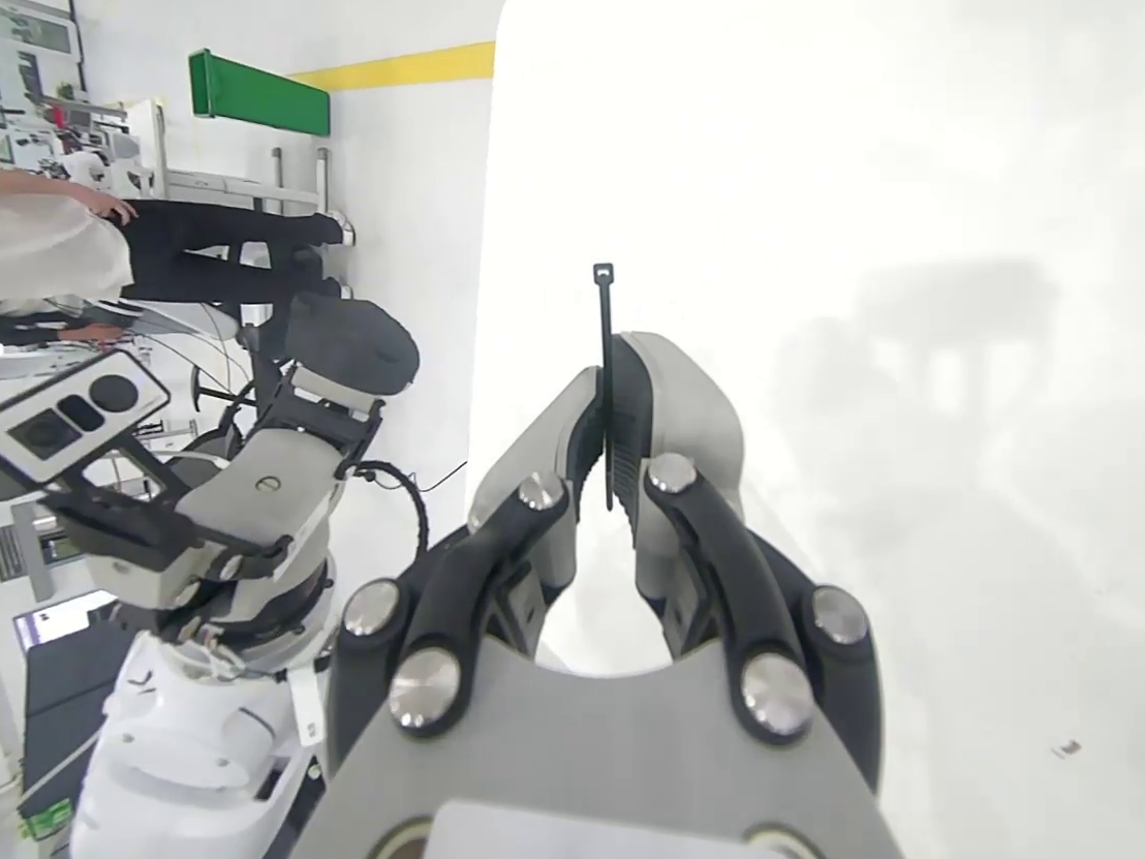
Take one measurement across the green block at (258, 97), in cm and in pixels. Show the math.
Actual size: about 21.3 cm
Opposite edges: (254, 123), (263, 71)
Size in pixels = sqrt((263 - 254)^2 + (123 - 71)^2) = 53 px
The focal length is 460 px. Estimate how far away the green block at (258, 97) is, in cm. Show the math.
Distance = focal length * actual size / size in pixels = 460 * 21.3 / 53 = 184.9 cm
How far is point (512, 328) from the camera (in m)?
0.434
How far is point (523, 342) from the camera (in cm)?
42.4
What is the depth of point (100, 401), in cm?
21.9
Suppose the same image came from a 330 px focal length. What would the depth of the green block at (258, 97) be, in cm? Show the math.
Distance = focal length * actual size / size in pixels = 330 * 21.3 / 53 = 132.6 cm
